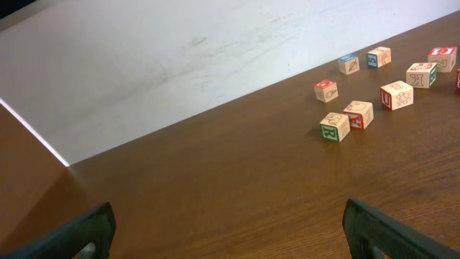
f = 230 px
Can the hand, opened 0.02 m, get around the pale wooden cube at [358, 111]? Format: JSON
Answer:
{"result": false}
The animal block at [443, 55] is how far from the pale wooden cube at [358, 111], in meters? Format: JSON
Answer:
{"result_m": 0.184}
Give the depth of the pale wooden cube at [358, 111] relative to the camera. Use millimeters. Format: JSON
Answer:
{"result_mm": 340}
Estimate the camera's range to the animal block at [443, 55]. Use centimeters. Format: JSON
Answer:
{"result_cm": 37.2}
